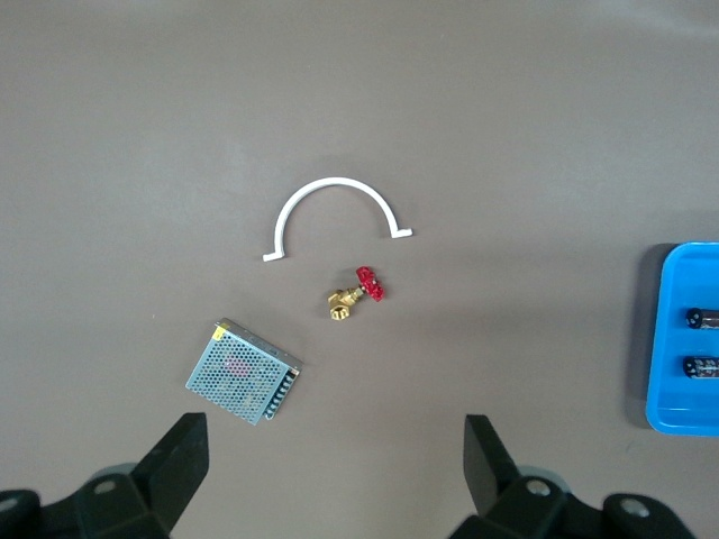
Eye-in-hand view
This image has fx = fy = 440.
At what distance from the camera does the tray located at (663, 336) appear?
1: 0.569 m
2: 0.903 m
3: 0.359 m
1
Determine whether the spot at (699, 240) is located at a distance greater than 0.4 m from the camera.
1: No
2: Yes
2
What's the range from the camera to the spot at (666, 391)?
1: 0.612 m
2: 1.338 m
1
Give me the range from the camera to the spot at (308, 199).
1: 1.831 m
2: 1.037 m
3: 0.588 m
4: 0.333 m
3
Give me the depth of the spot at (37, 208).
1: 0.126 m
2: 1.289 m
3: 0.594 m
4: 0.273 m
3
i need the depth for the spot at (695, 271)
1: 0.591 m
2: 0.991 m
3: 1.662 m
1
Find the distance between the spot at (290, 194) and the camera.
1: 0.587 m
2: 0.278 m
1
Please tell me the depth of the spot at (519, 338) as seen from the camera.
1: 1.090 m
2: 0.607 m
2
